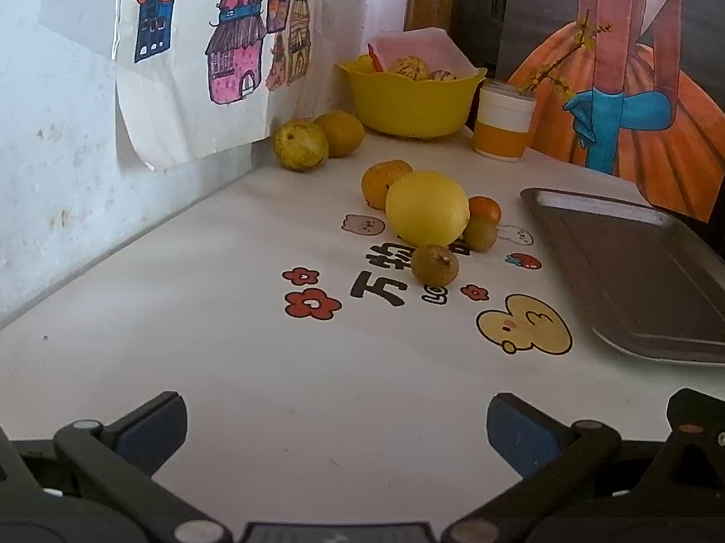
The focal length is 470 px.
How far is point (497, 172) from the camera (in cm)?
56.3
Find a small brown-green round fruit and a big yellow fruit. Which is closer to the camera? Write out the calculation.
Small brown-green round fruit: at (433, 264), depth ≈ 27.9 cm
Big yellow fruit: at (426, 204), depth ≈ 31.0 cm
Compare the depths: 27.9 < 31.0
Answer: small brown-green round fruit
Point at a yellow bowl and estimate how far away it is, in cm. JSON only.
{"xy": [391, 104], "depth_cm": 58.9}
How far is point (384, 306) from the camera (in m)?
0.263
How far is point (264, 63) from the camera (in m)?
0.385
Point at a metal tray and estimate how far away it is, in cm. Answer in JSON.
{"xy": [651, 287], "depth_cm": 32.3}
